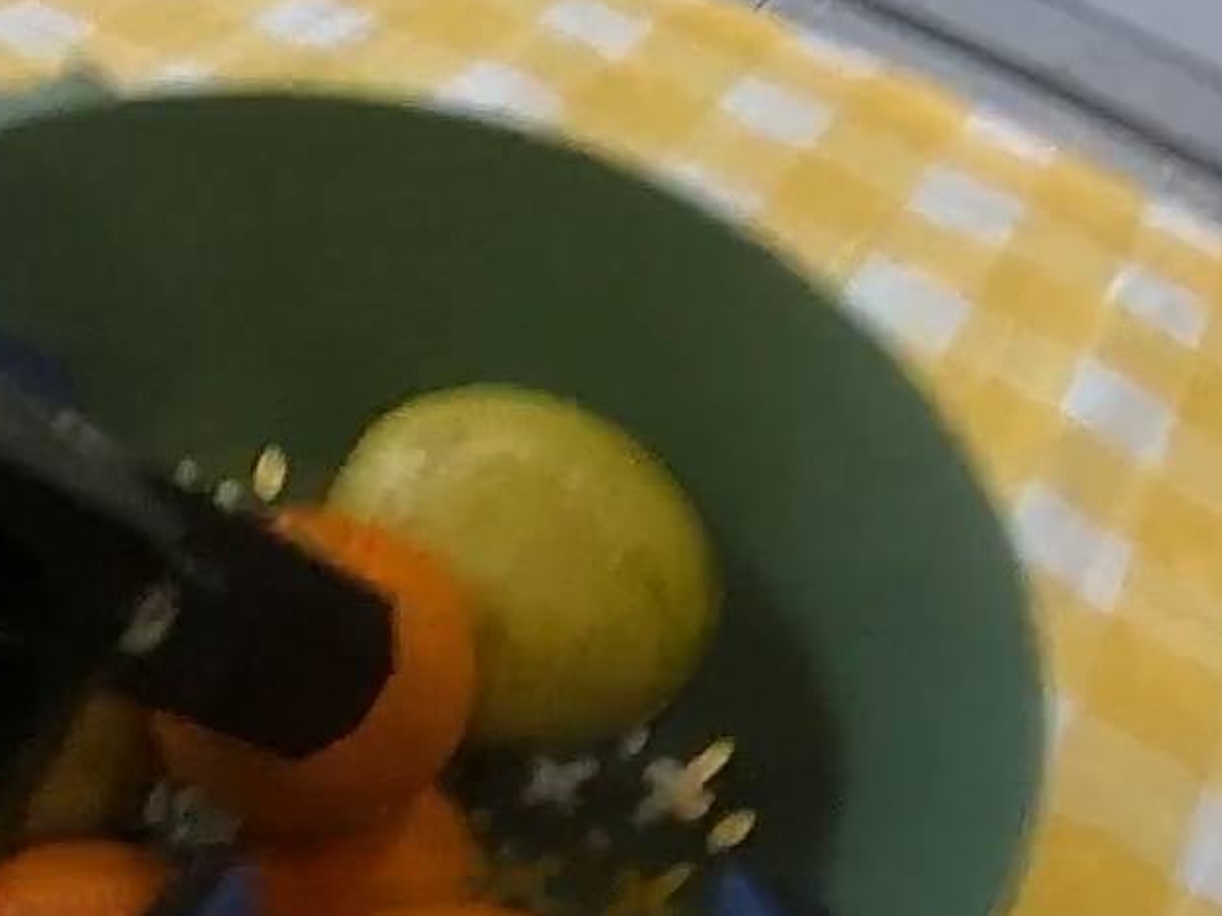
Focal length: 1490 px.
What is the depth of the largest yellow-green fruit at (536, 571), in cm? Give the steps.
Actual size ≈ 6.3 cm
Opposite edges: (391, 411), (661, 709)
Size in the image = sqrt((661 - 391)^2 + (709 - 411)^2) = 402 px
Distance from the camera = focal length * actual size / size in the image = 1490 * 6.3 / 402 = 23.4 cm
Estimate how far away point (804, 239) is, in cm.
37.5
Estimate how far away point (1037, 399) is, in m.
0.35
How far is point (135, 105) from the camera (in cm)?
23.6
